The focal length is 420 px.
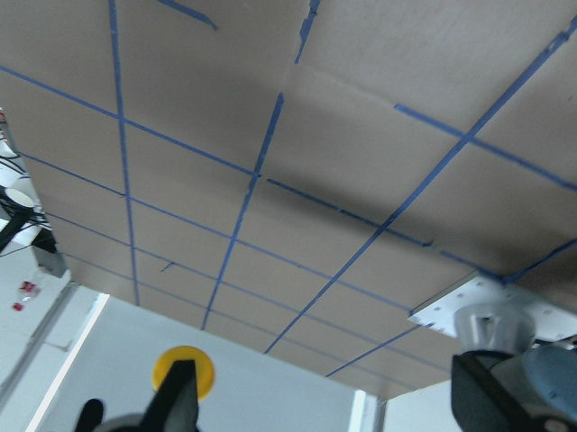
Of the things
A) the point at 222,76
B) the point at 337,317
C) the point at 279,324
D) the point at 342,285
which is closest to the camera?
the point at 222,76

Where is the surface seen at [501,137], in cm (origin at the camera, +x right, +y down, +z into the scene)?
(26.3, -9.8, 52.2)

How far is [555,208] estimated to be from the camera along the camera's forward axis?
58.9 centimetres

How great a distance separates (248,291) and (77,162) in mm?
517

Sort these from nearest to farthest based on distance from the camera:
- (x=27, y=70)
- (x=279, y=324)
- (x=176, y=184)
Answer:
1. (x=27, y=70)
2. (x=176, y=184)
3. (x=279, y=324)

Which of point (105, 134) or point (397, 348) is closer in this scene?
point (105, 134)

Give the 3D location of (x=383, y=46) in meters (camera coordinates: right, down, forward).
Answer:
(0.105, -0.191, 0.472)

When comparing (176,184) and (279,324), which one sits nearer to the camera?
(176,184)

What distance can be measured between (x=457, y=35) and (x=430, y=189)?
9.58 inches

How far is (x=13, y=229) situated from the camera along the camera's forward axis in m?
1.196

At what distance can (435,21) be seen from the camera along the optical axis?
43.4 cm

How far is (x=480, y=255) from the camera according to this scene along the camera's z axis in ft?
2.354

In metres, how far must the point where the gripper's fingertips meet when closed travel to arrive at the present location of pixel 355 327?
0.982

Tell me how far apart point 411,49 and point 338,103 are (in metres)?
0.118

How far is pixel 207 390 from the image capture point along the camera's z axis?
1.115ft

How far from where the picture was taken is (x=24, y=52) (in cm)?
63.7

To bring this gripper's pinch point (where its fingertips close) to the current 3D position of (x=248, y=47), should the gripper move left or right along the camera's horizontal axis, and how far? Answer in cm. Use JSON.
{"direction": "left", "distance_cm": 6.4}

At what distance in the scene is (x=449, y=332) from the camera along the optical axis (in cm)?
95.9

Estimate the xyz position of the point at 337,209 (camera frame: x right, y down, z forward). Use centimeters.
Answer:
(8.2, -1.2, 72.8)

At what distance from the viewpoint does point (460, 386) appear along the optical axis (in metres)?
0.140

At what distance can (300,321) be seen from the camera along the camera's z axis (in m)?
1.172

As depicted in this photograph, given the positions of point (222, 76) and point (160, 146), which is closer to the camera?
point (222, 76)

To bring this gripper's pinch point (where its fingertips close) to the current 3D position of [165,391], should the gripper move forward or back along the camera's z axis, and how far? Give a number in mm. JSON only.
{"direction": "back", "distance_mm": 38}

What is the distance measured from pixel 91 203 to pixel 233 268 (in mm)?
362

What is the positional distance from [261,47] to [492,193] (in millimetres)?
377

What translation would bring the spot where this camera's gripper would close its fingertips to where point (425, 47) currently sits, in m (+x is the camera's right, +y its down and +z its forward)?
(0.136, -0.243, 0.300)

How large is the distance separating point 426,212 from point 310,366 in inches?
38.26
